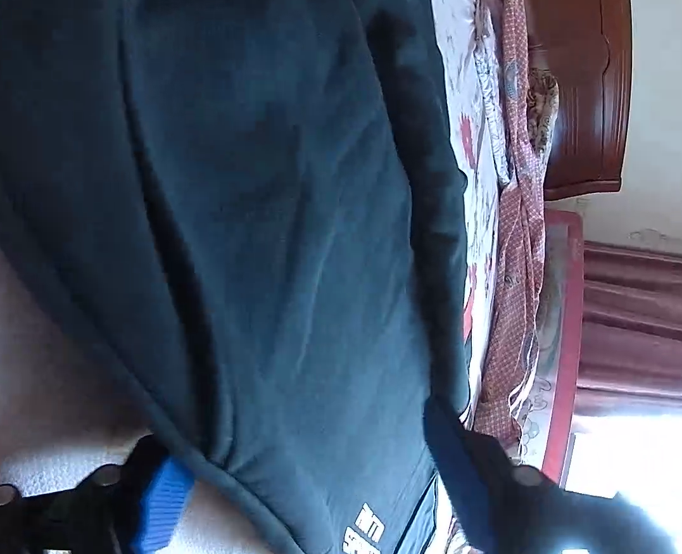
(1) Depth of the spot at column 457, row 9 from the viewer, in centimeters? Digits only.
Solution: 47.4
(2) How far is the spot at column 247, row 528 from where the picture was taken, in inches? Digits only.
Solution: 4.7
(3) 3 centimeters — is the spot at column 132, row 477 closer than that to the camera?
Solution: no
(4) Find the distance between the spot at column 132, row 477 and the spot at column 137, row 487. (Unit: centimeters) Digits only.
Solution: 0.4
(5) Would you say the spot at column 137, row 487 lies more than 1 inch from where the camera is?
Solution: yes
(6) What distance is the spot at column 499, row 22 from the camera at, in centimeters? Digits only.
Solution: 87.0
